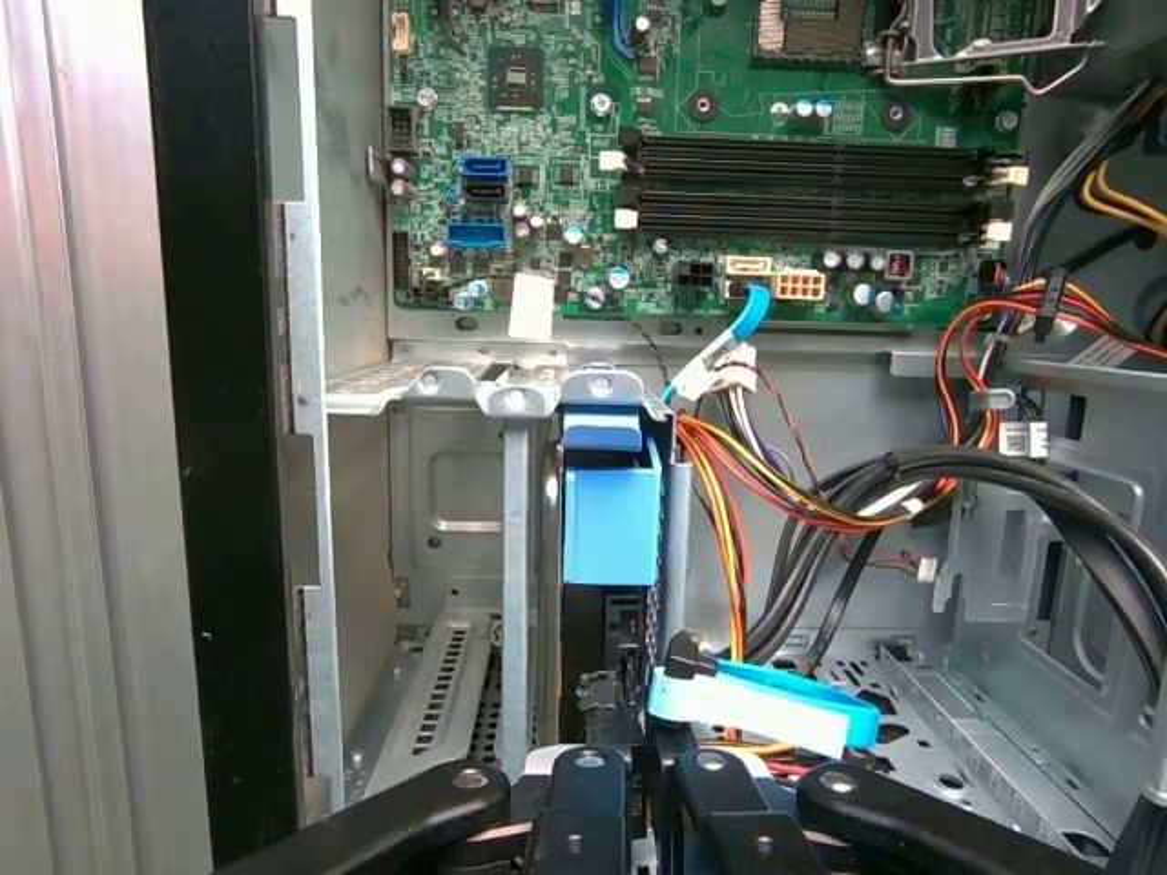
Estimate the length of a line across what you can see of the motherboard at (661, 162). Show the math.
Real size ≈ 23.9 cm
Endpoints: (387, 162), (1020, 162)
Size in pixels = 1020 - 387 = 633 px
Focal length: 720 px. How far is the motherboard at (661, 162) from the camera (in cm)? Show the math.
Distance from the camera = focal length * real size / size in pixels = 720 * 23.9 / 633 = 27.2 cm
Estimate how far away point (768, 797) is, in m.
0.11
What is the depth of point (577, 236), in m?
0.28
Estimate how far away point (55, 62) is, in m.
0.28
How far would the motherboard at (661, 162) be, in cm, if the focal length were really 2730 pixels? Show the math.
Distance from the camera = focal length * real size / size in pixels = 2730 * 23.9 / 633 = 103.1 cm
